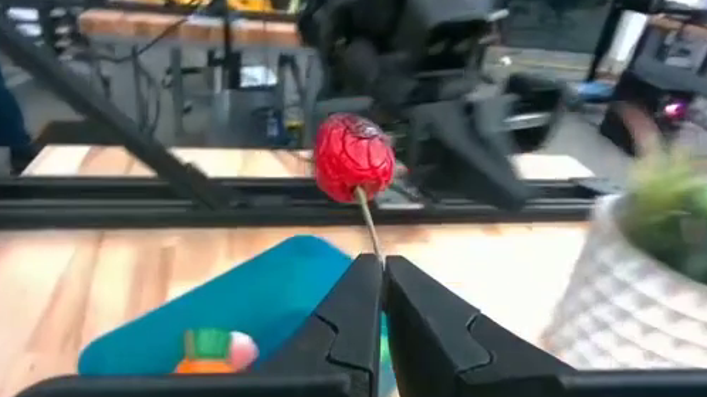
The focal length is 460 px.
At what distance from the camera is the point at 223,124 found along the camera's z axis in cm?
237.6

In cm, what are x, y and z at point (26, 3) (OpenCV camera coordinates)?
(-91.3, -54.4, 125.6)

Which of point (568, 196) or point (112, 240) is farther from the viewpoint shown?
point (568, 196)

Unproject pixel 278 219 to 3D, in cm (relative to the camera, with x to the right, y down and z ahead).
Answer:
(-7.8, 2.1, 47.9)

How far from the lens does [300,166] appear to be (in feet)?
1.98

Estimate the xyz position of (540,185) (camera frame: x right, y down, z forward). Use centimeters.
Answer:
(24.2, -1.8, 60.0)

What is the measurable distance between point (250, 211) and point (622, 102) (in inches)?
134.57

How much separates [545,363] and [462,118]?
244mm

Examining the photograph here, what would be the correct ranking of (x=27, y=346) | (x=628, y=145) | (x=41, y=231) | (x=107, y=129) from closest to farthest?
(x=27, y=346), (x=107, y=129), (x=41, y=231), (x=628, y=145)

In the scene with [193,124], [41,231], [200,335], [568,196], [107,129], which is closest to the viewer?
[200,335]

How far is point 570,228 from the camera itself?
0.55 metres

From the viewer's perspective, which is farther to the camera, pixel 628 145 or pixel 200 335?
pixel 628 145

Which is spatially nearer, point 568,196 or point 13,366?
point 13,366

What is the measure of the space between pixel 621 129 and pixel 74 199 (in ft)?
11.35

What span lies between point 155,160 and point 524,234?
0.40 m

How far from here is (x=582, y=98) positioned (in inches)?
144.31

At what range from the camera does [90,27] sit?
1259 mm

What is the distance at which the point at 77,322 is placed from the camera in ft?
1.13

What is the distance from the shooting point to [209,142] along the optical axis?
2.23 m

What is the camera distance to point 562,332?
0.35 meters

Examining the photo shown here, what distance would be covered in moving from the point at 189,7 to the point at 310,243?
1.28m

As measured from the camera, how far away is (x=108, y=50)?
1310 millimetres

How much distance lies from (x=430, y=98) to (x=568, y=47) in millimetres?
4780
